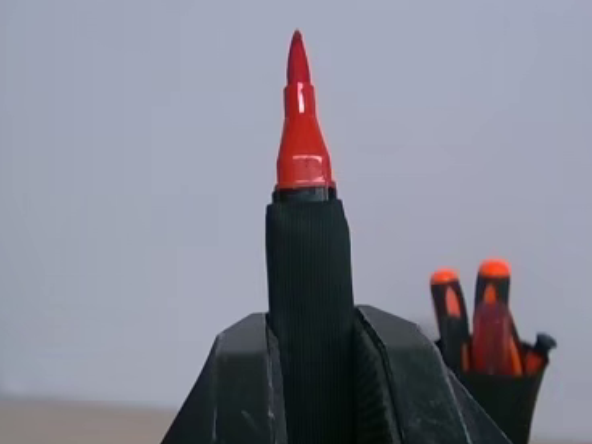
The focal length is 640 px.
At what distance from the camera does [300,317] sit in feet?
0.304

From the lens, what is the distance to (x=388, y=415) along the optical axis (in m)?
0.068

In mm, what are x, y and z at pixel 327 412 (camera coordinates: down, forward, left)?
(27, 89, -5)

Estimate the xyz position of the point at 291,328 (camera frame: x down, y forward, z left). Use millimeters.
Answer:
(16, 92, 1)

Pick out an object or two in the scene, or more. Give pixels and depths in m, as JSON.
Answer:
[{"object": "red marker", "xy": [306, 232], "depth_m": 0.095}]

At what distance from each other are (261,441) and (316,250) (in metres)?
0.037

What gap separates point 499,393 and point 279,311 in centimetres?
39.0

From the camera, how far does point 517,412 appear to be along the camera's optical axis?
0.444m

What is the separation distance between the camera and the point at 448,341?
1.497 feet

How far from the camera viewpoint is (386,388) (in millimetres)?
73

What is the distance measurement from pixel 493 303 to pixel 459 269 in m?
0.094

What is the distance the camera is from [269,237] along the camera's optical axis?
97 millimetres

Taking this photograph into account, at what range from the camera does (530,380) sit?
0.439 meters

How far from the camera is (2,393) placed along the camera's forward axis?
2.070ft
